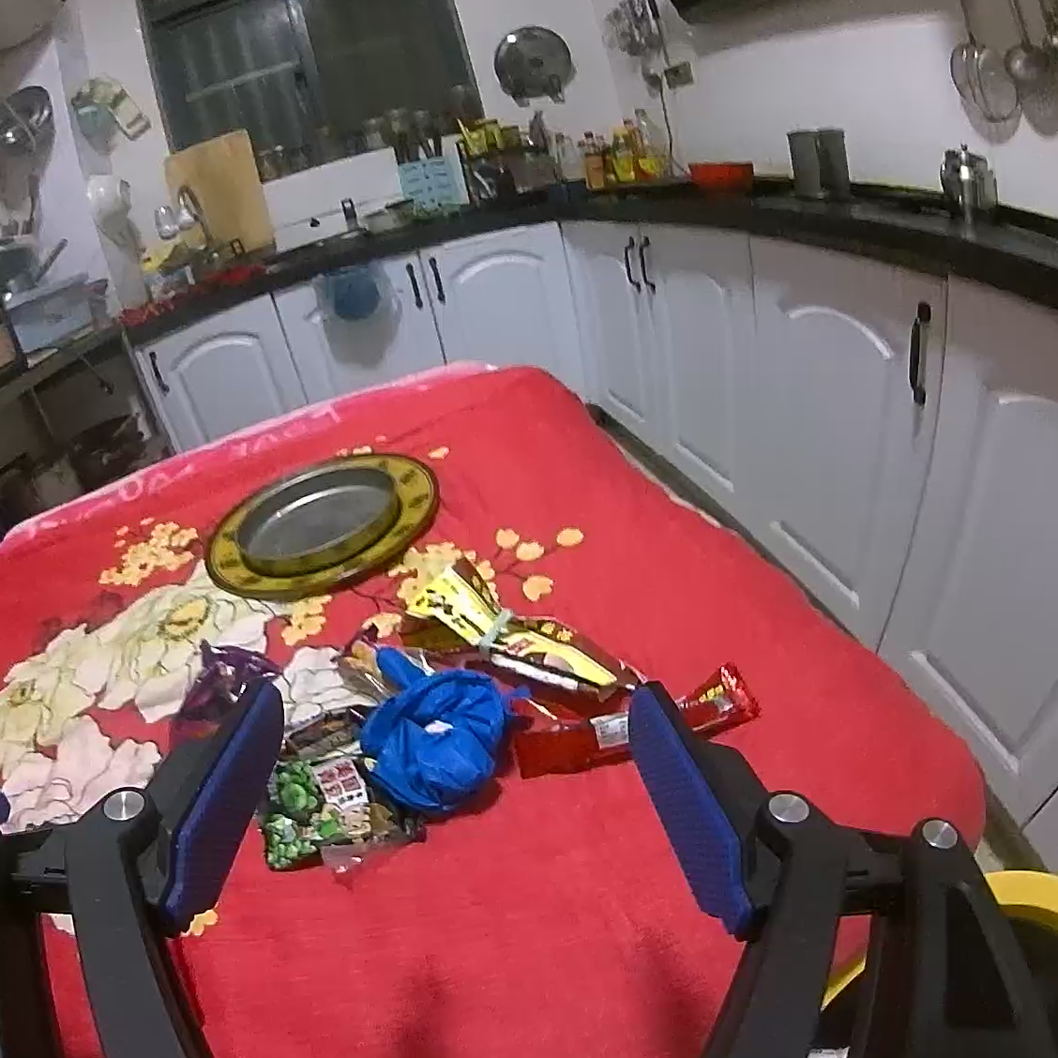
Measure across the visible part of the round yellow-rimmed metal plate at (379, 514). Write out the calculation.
Physical size ~ 19.5 cm
Opposite edges: (210, 575), (435, 481)
Size in pixels = sqrt((435 - 210)**2 + (575 - 481)**2) = 244 px
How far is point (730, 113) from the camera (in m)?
1.171
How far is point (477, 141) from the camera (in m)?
1.672
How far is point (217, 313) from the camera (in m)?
1.401
